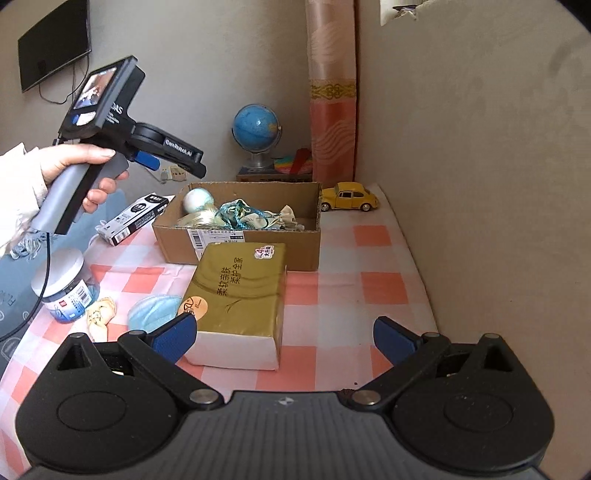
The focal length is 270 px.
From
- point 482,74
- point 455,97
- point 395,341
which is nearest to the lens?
point 395,341

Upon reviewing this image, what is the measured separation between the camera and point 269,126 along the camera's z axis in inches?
41.01

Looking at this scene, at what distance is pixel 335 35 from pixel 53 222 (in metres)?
0.840

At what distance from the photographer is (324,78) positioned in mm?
706

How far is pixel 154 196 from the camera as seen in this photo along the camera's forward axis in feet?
1.760

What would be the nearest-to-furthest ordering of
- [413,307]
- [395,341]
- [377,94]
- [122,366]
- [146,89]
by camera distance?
[122,366] → [395,341] → [413,307] → [377,94] → [146,89]

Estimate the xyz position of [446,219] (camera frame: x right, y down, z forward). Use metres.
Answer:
(0.180, -0.038, 0.273)

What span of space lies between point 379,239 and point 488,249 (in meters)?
0.219

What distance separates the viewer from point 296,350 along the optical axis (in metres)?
0.266

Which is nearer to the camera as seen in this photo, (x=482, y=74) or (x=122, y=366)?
(x=122, y=366)

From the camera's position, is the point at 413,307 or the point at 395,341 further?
the point at 413,307

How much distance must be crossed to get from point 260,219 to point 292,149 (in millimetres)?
1012

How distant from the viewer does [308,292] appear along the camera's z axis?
12.93 inches

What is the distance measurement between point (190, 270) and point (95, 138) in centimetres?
22.5

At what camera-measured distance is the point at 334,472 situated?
0.118ft

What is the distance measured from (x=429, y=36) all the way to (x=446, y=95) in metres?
0.096

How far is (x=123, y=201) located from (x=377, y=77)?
3.015 ft

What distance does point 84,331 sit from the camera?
0.942 ft

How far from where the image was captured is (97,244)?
1.463ft

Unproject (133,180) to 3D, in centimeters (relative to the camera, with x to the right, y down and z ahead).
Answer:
(-91.0, -43.4, 141.1)

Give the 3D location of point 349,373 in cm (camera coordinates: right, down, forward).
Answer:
(6.0, 11.5, 24.0)

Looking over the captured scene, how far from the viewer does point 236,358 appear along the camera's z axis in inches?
9.32

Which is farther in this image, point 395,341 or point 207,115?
point 207,115
